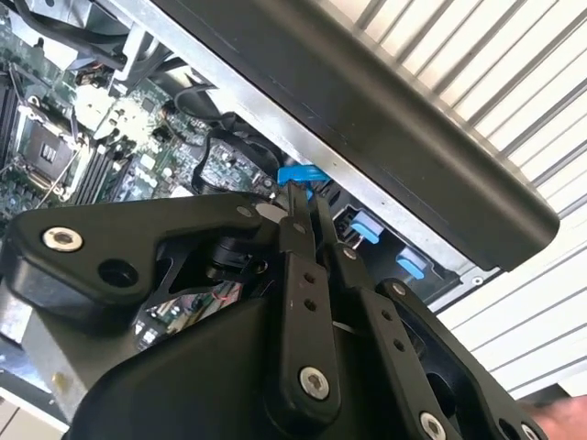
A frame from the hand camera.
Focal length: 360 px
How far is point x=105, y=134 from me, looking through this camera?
36.1 centimetres

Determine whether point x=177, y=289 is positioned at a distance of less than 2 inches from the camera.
no

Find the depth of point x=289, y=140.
16.3 centimetres

